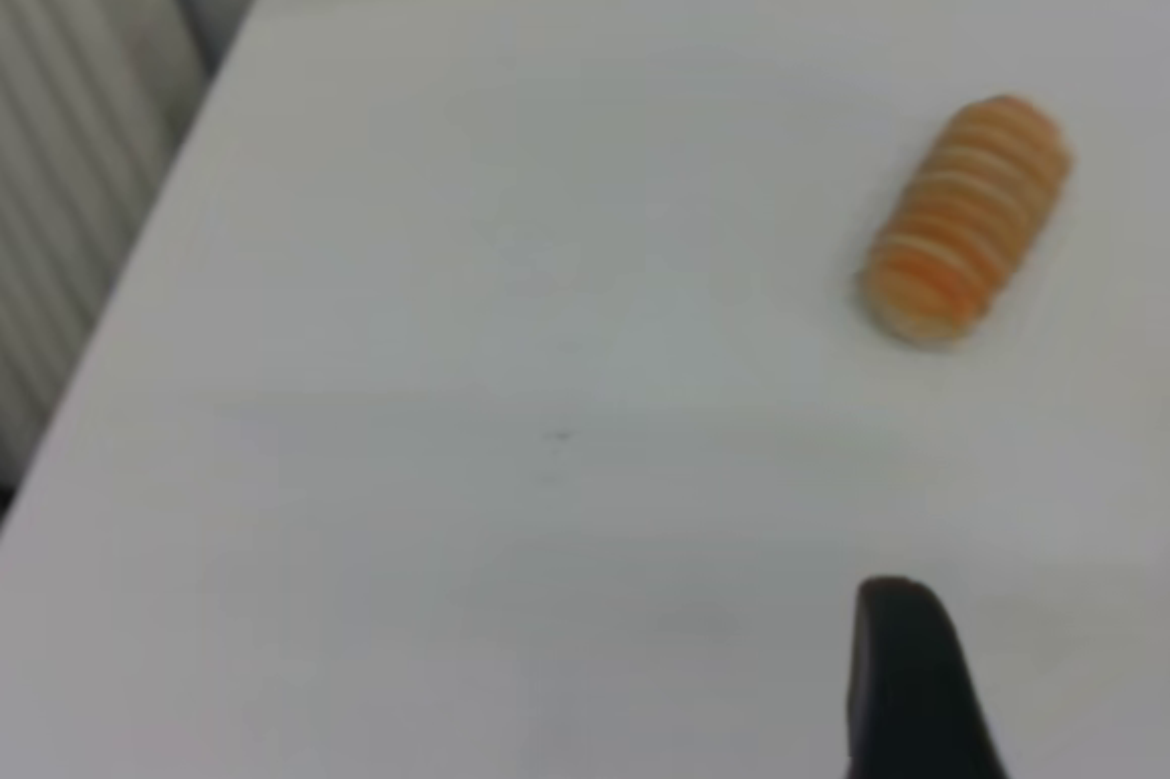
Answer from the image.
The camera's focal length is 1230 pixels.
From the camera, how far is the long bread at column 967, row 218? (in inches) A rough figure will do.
around 22 in
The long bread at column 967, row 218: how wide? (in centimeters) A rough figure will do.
around 6 cm
